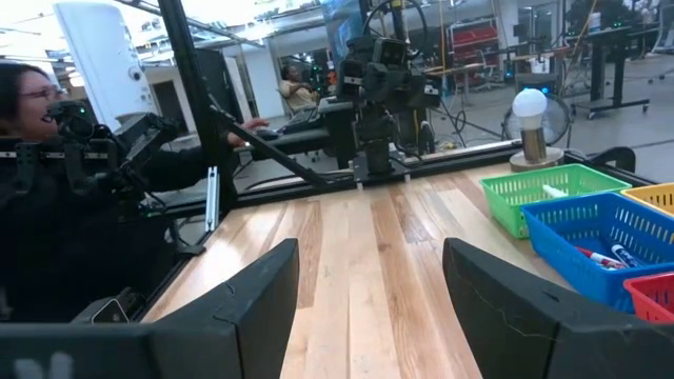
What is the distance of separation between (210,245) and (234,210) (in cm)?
17.3

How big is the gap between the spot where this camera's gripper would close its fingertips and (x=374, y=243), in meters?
0.409

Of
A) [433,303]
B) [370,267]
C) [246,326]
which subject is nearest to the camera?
[246,326]

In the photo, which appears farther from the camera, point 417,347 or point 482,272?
point 417,347

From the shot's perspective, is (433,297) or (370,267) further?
(370,267)

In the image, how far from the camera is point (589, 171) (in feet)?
1.601

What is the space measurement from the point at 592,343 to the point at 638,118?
16.022 ft

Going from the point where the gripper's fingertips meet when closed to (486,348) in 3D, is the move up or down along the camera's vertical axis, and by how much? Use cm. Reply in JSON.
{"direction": "down", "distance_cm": 1.9}

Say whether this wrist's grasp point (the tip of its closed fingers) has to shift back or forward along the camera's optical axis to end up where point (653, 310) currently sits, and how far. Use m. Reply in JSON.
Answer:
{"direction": "forward", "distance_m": 0.136}

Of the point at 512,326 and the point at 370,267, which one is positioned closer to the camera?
the point at 512,326

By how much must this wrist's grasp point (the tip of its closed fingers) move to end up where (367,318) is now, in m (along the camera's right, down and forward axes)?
(0.019, 0.116, 0.253)

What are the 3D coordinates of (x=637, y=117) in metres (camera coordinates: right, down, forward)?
(3.263, -0.809, 3.700)

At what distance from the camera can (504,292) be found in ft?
0.236

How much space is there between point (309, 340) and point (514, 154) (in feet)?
2.083

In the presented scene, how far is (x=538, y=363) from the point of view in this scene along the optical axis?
0.063 metres

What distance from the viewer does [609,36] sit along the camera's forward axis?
346.4cm

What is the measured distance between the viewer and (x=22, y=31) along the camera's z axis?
10.013 feet

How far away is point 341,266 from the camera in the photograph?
18.37 inches

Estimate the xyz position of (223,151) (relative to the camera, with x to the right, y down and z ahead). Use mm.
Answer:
(-256, -90, 763)

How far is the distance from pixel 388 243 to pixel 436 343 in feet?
0.660

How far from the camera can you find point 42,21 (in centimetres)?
309.0

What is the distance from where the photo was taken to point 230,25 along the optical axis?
11.185 feet

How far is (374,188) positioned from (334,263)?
0.287 meters

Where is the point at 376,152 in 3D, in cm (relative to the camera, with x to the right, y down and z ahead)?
(8.2, -8.6, 74.8)

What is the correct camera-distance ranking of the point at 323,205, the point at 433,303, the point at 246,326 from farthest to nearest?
the point at 323,205 > the point at 433,303 > the point at 246,326

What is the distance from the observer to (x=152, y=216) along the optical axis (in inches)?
32.07

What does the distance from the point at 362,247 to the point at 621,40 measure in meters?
4.453
